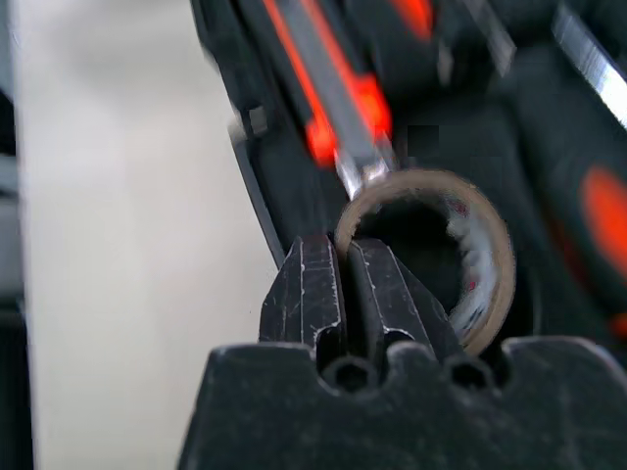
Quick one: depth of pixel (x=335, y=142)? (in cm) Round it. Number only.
12
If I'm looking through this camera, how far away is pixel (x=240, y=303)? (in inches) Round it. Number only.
5
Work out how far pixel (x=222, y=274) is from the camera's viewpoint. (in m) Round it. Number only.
0.14
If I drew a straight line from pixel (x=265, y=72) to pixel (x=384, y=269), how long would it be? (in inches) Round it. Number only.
3
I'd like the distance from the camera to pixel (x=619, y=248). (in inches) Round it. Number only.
4
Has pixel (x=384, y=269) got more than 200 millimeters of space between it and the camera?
No
